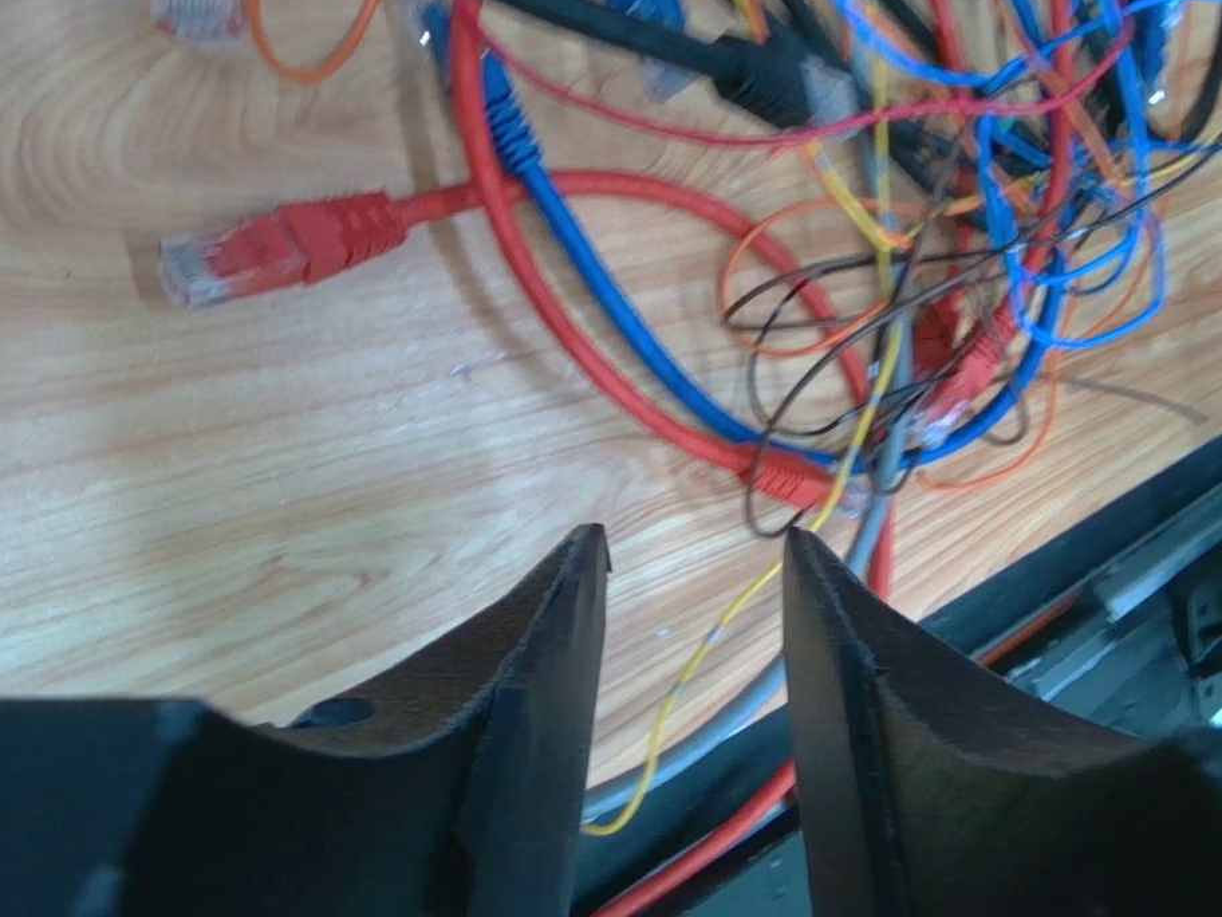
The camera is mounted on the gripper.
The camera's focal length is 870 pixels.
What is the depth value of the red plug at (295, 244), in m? The camera is 0.159 metres from the red plug at (295, 244).
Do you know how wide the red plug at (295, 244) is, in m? Just about 0.014 metres.
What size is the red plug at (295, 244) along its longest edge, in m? Best guess, 0.048 metres.
